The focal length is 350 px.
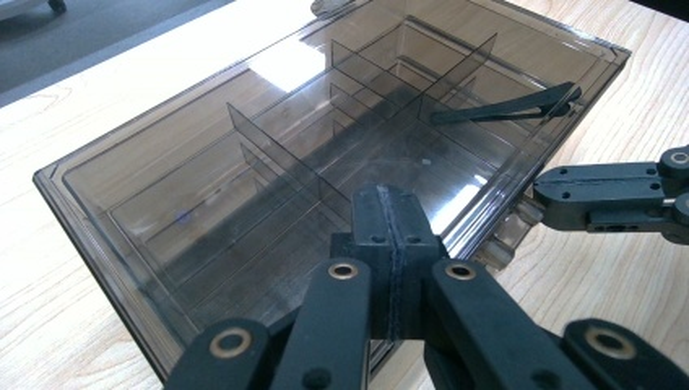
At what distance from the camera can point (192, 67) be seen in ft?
1.039

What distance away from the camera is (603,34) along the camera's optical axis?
35.7 cm

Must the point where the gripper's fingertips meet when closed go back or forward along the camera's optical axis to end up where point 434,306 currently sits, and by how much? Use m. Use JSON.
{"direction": "back", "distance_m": 0.043}

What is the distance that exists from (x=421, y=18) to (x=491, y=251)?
17.1cm

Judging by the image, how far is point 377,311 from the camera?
8.2cm

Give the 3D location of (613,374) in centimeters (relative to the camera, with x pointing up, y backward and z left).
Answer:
(-2.5, -4.8, -3.7)

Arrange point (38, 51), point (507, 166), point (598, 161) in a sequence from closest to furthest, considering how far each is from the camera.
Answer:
1. point (507, 166)
2. point (598, 161)
3. point (38, 51)

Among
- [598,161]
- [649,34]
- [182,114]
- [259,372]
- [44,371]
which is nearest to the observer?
[259,372]

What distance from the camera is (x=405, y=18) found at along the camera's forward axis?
0.241m

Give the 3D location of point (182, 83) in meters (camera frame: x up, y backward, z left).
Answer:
(0.097, -0.305, 0.141)

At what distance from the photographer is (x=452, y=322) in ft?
0.200

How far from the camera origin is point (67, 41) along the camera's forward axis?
1.224 meters

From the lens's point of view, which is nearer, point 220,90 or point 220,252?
point 220,90

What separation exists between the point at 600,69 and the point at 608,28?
28.0 centimetres

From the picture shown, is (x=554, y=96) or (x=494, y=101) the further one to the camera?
(x=494, y=101)

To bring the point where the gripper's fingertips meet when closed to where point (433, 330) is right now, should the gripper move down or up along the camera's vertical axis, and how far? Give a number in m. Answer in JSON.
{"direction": "down", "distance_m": 0.021}

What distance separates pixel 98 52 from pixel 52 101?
115.6 centimetres

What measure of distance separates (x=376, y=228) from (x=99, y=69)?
34.2 centimetres

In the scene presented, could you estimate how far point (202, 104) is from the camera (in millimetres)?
163

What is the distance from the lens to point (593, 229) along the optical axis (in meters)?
0.137

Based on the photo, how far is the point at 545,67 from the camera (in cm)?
19.6

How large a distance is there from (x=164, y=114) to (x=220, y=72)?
0.032m

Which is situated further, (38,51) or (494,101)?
(38,51)

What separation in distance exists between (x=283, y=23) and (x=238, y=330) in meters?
0.359

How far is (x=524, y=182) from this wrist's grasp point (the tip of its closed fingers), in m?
0.059

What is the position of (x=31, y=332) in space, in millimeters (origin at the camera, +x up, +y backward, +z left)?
(-76, -195, 174)

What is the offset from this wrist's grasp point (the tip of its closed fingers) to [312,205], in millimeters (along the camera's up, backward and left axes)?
(1, -114, 30)
